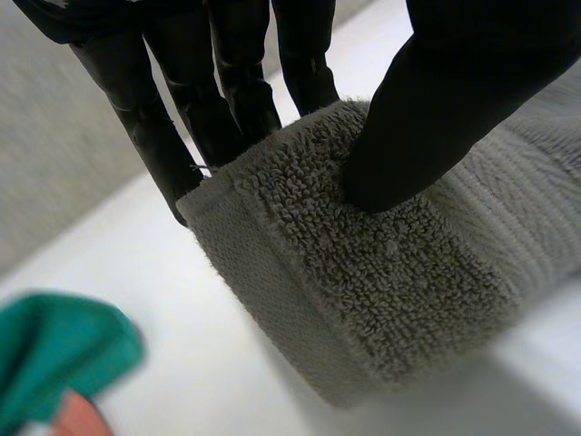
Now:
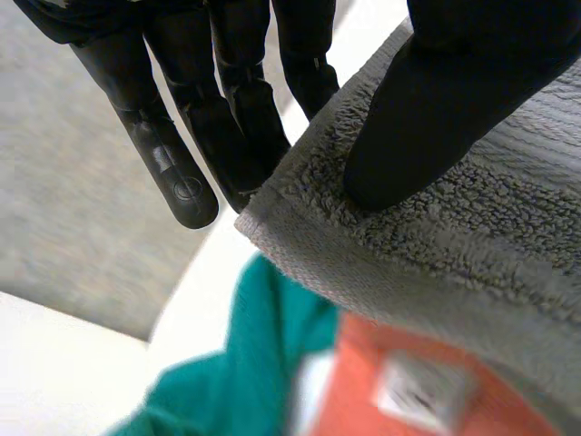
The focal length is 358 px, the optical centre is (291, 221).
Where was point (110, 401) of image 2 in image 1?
out of view
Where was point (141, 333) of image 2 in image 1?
out of view
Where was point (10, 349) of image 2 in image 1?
out of view
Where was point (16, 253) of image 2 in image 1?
out of view
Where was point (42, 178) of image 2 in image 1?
out of view
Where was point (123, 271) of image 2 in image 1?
out of view
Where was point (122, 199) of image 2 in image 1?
out of view
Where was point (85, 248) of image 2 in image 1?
out of view
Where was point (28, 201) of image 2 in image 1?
out of view
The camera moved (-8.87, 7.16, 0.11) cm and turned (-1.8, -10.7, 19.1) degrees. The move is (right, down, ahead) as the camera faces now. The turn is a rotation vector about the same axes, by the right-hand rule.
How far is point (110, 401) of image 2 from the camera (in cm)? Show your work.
Same point in image 1: out of view, so can't triangulate
Depth by eye ~ 47.5 cm
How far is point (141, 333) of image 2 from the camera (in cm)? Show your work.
Same point in image 1: out of view, so can't triangulate
Depth by eye ~ 67.1 cm
